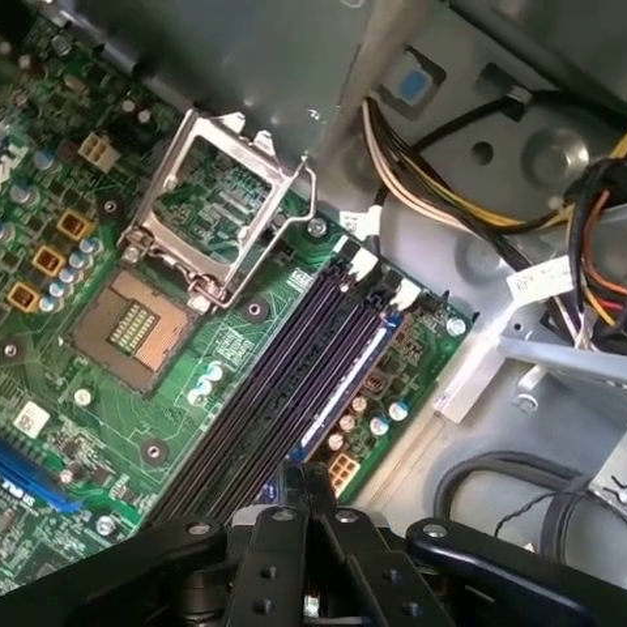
Suppose the open CPU socket is pushed on its left side, camera view. Does it slide toward the ram?
Yes
Pushing the open CPU socket in a straight line until it touches the ram: which way does the open CPU socket travel in the camera's view, left or right?
Right
The green motherboard at column 175, row 392 sits toward which compass direction, west or east, if this photo was taken with the camera level and looking south?
East
